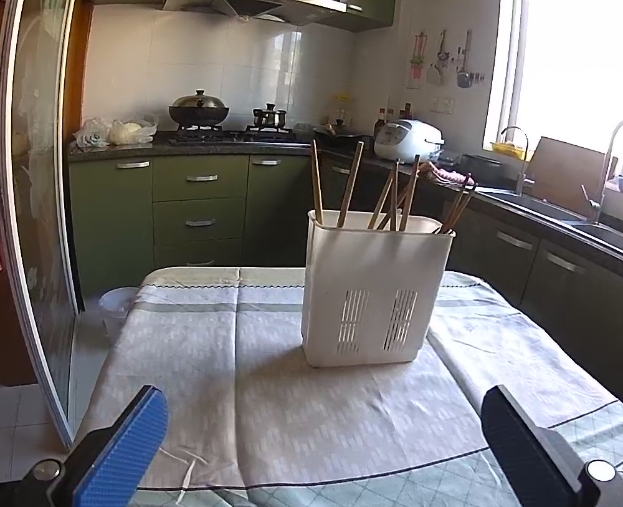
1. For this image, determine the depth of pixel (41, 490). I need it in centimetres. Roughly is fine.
It's about 6 cm away.
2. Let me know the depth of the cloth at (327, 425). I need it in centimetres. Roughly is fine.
Looks like 32 cm.
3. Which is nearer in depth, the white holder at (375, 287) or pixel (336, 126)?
The white holder at (375, 287) is the nearer one.
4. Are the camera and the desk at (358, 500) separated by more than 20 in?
nope
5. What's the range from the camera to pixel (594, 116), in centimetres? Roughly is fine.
It's roughly 125 cm from the lens.
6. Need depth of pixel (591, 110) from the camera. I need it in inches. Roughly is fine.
About 49 in.
